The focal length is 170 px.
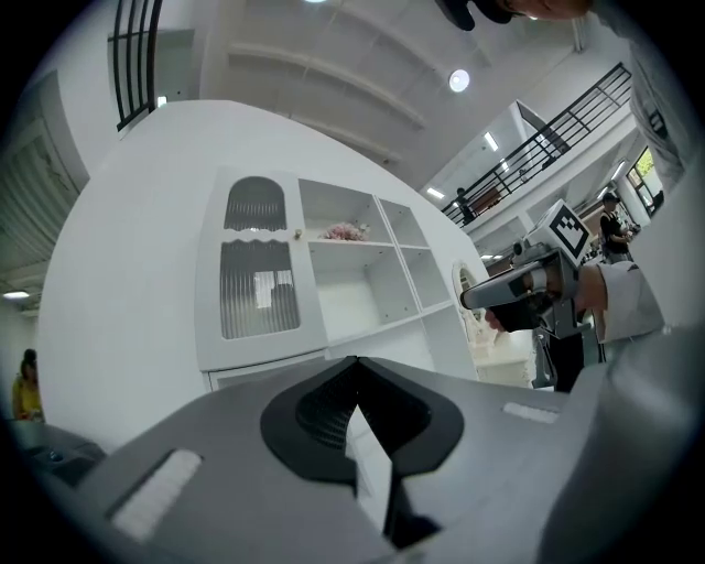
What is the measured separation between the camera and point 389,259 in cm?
72.7

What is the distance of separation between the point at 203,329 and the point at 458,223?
5213 millimetres

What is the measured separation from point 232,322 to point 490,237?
16.150ft

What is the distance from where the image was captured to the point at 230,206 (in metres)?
0.402

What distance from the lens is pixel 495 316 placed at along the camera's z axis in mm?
186

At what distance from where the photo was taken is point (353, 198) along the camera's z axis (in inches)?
30.92

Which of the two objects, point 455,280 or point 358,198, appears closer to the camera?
point 358,198

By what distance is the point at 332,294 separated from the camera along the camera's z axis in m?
0.725

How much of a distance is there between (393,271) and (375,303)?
203 mm

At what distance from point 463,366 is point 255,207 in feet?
3.740

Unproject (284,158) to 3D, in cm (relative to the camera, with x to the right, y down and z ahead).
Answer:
(-46.6, -81.2, 92.1)

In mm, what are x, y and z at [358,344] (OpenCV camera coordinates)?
(18, 287, 704)

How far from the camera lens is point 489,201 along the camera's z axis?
10.443ft

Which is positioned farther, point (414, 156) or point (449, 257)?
point (414, 156)

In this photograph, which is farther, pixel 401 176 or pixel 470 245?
pixel 401 176

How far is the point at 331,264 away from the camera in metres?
0.703

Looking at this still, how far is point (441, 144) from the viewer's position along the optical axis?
354.3 centimetres

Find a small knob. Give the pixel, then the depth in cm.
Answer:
[296, 234], 45.5 cm
